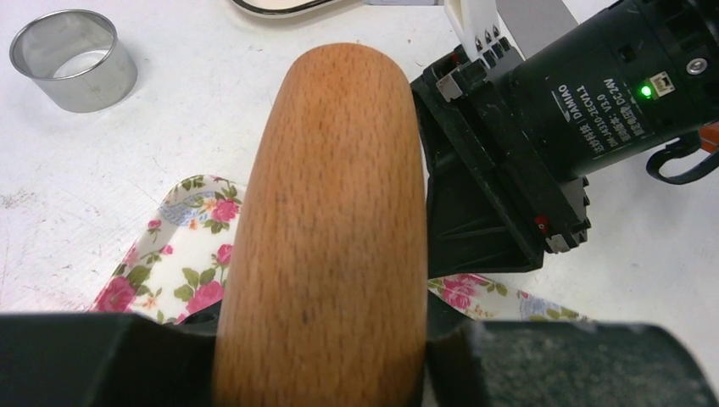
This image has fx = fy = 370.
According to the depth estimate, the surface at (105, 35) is 0.28 metres from the camera.
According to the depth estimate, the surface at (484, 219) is 0.17 metres from the camera.
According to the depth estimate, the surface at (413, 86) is 0.15 metres from the camera.
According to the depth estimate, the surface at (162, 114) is 0.28 metres from the camera.
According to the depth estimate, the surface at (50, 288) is 0.22 metres from the camera.
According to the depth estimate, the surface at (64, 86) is 0.25 metres from the camera.
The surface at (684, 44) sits 0.11 metres from the camera.
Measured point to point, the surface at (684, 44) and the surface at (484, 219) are 0.09 metres apart.
